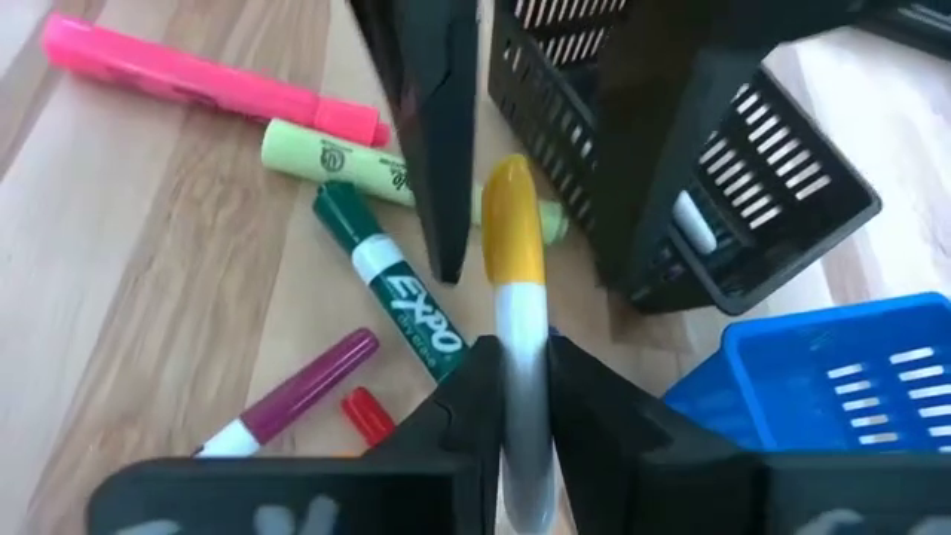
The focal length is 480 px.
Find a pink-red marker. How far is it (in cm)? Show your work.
Position in the image: (97, 52)
Endpoints: (209, 106), (221, 66)
Size in pixels = √((221 - 209)² + (106 - 66)²) = 42 px
True size ≈ 1.5 cm
Distance from the camera = focal length × true size / size in pixels = 480 × 1.5 / 42 = 17.1 cm
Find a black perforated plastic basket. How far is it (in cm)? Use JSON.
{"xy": [783, 199], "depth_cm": 22.5}
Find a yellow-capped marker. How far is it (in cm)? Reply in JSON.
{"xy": [510, 202], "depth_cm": 11.1}
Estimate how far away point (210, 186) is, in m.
0.175
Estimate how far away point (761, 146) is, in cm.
22.6
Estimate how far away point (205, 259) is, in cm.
16.4
